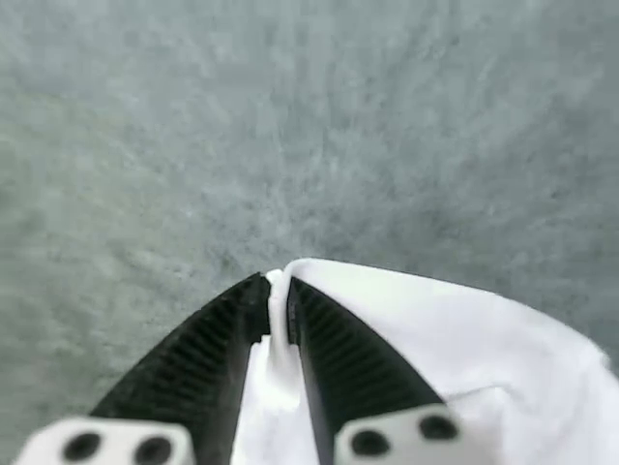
- Which would the camera see as farther away: pixel (310, 358) or pixel (216, 213)?
= pixel (216, 213)
- Looking at this photo, what's the depth of pixel (115, 56)? [mm] Number only.
= 144
- Report the point-to-point distance between pixel (561, 23) and pixel (16, 273). [mm] Number only.
= 203
- whether pixel (549, 121) is farther from the viewer than pixel (16, 273)
(yes/no)
= no
- Distance of pixel (127, 60) from the lens? [mm] Number only.
= 144
- How far does pixel (310, 358) sit from pixel (115, 56)? [mm] Number only.
= 114
- the depth at pixel (561, 23)? [mm] Number only.
= 131
